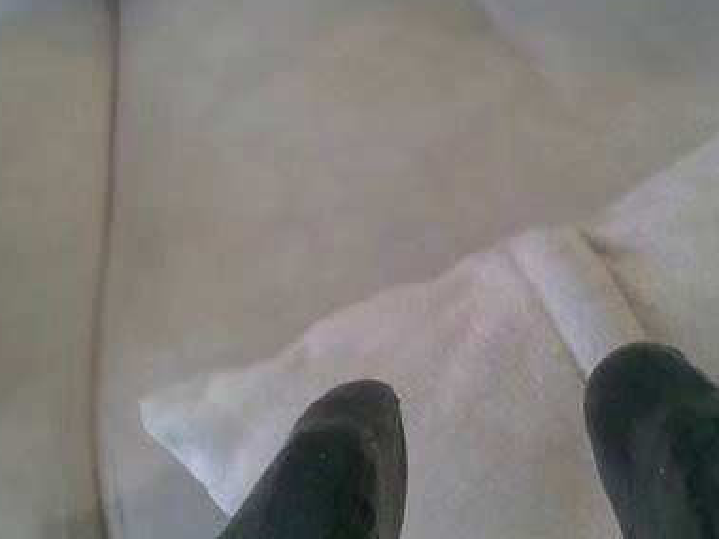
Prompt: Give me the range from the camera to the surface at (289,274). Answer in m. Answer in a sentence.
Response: The surface at (289,274) sits 0.407 meters from the camera.

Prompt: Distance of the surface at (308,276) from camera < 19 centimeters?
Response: No

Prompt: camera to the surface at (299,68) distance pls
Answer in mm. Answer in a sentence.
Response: The z-distance from the camera to the surface at (299,68) is 541 millimeters.

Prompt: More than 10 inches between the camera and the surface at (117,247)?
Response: Yes

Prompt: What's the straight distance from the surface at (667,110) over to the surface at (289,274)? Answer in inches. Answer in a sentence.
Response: The distance separating the surface at (667,110) and the surface at (289,274) is roughly 8.4 inches.

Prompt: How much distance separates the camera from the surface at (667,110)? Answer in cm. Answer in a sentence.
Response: In camera coordinates, the surface at (667,110) has a depth of 38.0 centimeters.

